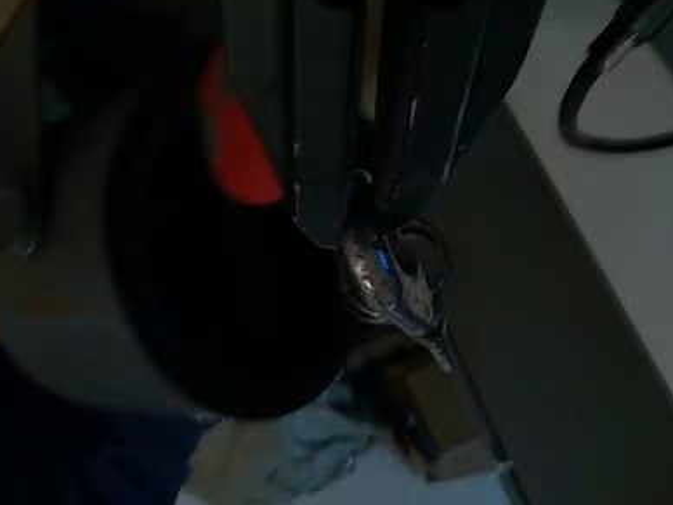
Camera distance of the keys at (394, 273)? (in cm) 9.6 centimetres
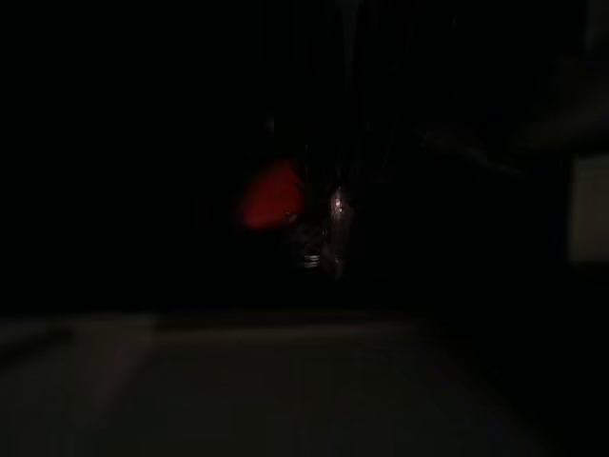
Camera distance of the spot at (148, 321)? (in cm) 79.4 centimetres
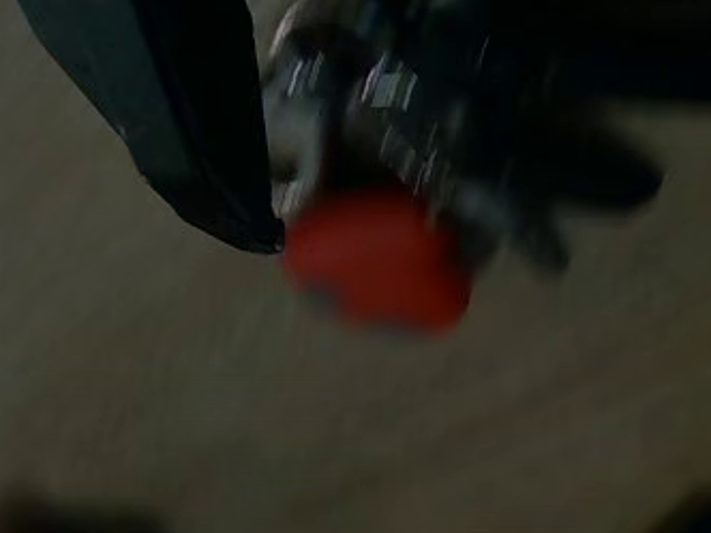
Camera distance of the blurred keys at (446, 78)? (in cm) 13.7 centimetres
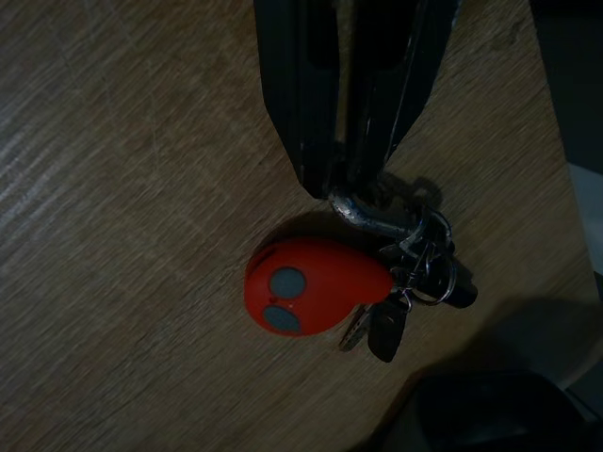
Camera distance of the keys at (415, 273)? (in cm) 13.2 centimetres
